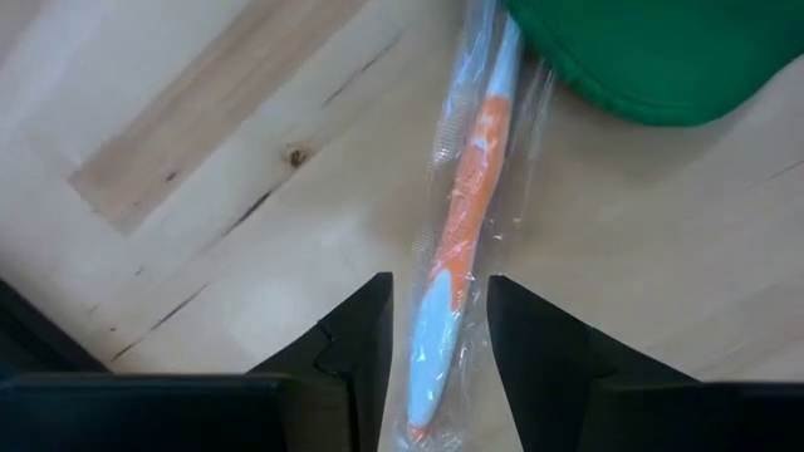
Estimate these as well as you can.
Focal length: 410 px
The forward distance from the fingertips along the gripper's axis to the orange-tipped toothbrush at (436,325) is 0.011 m.
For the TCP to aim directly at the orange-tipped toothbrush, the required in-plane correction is 0.001 m to the left and 0.015 m down.
